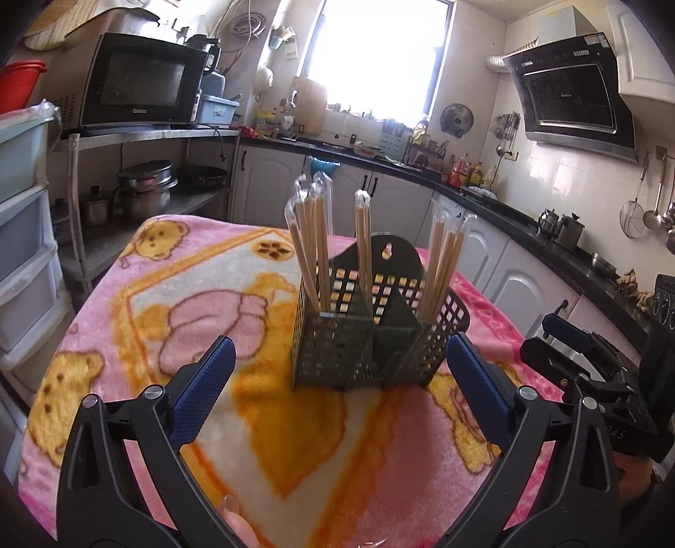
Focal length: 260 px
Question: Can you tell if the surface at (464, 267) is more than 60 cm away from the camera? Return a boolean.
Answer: true

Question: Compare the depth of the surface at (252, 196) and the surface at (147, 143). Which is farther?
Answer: the surface at (252, 196)

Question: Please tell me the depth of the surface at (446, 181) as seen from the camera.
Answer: roughly 178.0 cm

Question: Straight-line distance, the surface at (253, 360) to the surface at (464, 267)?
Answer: roughly 105.7 cm

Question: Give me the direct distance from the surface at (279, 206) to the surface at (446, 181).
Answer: roughly 123.9 cm

